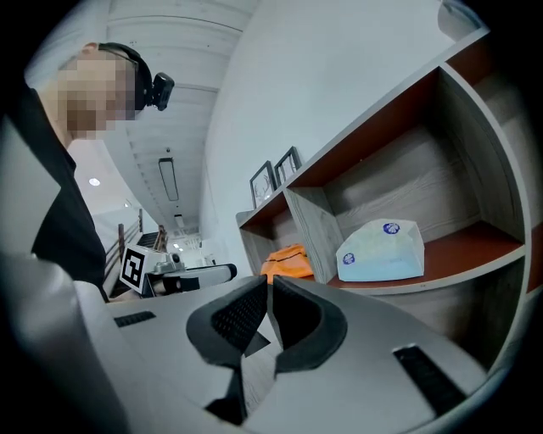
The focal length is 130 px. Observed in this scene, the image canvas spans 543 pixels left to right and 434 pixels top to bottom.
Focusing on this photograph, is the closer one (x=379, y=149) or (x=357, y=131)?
(x=357, y=131)

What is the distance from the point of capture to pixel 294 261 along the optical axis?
1.081 feet

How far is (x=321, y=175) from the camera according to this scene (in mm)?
248

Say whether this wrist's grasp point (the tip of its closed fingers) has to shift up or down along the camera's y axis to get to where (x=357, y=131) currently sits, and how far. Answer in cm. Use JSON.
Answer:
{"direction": "up", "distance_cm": 16.5}

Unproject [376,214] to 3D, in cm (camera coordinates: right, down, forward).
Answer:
(22.2, 0.0, 22.9)

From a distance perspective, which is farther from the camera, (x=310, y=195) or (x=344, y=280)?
(x=310, y=195)

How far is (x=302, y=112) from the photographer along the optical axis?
327mm

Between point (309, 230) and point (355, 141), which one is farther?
point (309, 230)

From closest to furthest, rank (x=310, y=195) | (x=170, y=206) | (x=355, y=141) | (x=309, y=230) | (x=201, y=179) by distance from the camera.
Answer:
(x=355, y=141)
(x=309, y=230)
(x=310, y=195)
(x=201, y=179)
(x=170, y=206)

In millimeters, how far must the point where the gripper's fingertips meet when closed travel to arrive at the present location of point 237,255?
976

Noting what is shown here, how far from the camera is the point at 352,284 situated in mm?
174

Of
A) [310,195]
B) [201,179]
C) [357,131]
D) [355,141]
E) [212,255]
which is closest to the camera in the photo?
[357,131]

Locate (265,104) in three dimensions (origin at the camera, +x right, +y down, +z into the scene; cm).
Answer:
(-3.1, -48.2, 45.6)

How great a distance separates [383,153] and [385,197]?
0.295 feet

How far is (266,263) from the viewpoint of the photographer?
37.3cm

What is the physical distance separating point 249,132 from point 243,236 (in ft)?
1.727

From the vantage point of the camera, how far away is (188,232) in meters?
4.452

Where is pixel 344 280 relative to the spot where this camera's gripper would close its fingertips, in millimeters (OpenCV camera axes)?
(131, 58, 81)

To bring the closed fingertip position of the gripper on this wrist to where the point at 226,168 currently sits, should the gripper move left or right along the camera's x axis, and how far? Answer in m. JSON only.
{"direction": "left", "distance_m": 0.341}

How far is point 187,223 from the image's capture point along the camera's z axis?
14.068 ft

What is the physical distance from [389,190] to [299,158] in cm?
25.7

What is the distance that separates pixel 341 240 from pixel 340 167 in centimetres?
17.2

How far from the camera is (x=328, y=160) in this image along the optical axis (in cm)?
19.6

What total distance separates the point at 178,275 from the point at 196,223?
5.136 m

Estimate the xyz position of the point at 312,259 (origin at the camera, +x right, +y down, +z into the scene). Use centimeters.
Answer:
(7.4, 8.2, 22.2)

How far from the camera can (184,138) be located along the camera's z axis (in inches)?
59.73

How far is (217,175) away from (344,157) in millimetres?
1220
